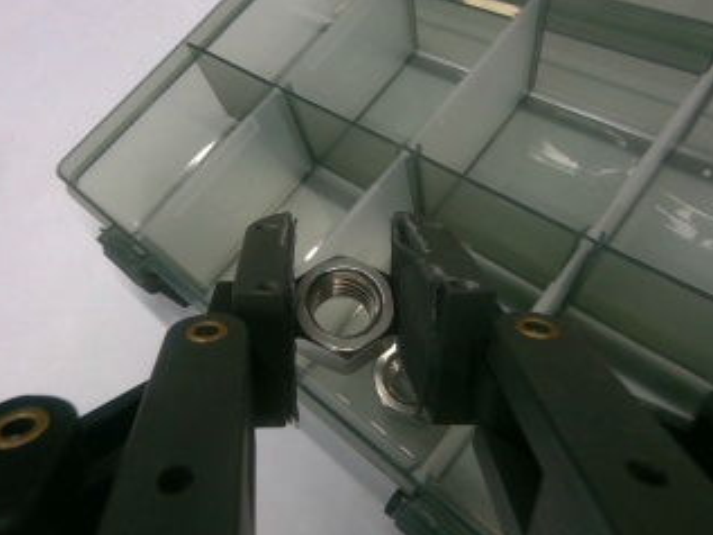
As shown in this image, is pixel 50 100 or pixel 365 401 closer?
pixel 365 401

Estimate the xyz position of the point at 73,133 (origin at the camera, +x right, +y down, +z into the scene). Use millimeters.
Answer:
(-137, -65, 223)

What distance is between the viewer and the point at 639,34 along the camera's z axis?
0.458 ft

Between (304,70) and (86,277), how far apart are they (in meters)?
0.117

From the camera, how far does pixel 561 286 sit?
0.356 ft

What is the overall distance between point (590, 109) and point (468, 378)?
13.0cm

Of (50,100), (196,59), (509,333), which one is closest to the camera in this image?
(509,333)

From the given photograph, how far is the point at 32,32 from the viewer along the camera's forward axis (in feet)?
0.876

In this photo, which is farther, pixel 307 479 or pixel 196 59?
pixel 196 59

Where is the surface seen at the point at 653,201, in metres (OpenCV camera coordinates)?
(0.088, -0.020, 0.155)

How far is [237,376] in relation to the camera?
6.2cm

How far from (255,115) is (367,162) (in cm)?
3.7

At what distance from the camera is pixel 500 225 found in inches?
5.16

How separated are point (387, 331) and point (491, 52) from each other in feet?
0.290

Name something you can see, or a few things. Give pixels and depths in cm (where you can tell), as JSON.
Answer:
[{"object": "organizer box", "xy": [169, 156], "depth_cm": 18.4}, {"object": "steel nut", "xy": [343, 306]}]

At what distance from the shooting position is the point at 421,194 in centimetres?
14.5

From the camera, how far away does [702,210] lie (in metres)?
0.151

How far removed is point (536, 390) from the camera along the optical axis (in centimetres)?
6.3
